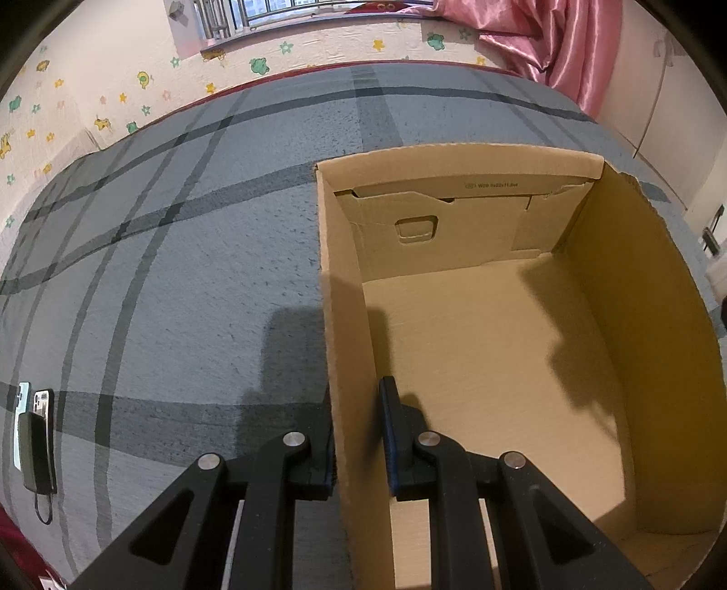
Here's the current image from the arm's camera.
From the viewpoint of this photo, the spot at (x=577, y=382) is 0.165 m away.
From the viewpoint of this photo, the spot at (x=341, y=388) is 0.087 m away.
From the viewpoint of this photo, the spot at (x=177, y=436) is 0.174 m away.
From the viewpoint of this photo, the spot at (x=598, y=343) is 0.175 m away.
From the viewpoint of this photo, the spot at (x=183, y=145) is 0.422 m away.
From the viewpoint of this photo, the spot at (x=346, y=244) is 0.143 m away.
